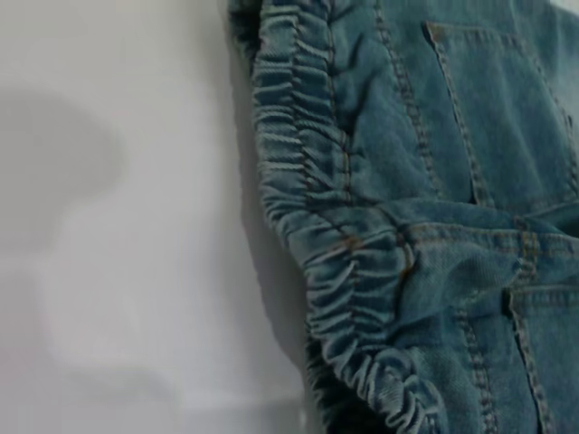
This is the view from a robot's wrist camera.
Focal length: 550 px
I'd like the distance from the camera to the spot at x=225, y=414. Report lengths in m.
~0.198 m
i need the depth for the spot at x=195, y=292
Report lengths in m.
~0.205 m
From the spot at x=225, y=414, how far is the spot at x=348, y=328 in m?
~0.055 m
For this image, determine the depth of the spot at x=348, y=328. Report lengths in m.
~0.211 m
